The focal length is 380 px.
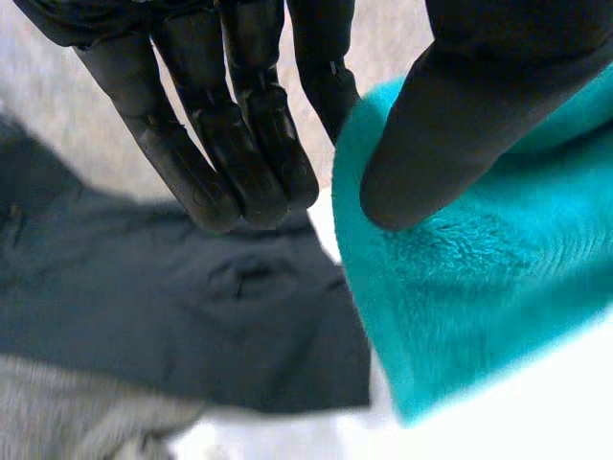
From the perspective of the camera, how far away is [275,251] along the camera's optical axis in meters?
0.385

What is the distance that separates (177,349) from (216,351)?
0.104ft

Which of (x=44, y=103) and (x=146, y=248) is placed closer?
(x=146, y=248)

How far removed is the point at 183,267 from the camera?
0.345 m

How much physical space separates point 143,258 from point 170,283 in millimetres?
52

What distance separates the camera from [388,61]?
2.084 ft

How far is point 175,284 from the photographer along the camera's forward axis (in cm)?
33.1

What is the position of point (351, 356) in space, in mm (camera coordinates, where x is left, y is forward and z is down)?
(-36, 314, 103)

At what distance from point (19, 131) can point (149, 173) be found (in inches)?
9.33

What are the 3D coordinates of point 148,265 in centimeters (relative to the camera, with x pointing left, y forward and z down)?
(14.9, 35.3, 3.1)

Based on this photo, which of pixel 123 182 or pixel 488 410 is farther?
pixel 123 182

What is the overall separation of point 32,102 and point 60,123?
0.141 feet

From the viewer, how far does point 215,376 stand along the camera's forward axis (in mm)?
302

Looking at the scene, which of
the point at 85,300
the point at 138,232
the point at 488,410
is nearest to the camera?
the point at 488,410

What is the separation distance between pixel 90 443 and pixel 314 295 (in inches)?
8.15

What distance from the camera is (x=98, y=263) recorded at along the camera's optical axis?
1.153 ft

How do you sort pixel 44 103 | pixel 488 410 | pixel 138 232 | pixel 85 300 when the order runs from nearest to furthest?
pixel 488 410
pixel 85 300
pixel 138 232
pixel 44 103

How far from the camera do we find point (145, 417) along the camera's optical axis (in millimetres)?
294

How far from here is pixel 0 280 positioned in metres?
0.331

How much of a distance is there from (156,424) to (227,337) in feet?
0.281

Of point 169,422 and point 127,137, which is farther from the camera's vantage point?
point 127,137

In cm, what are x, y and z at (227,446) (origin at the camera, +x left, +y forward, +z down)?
(6.3, 29.2, 16.7)

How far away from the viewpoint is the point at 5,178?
37.9cm
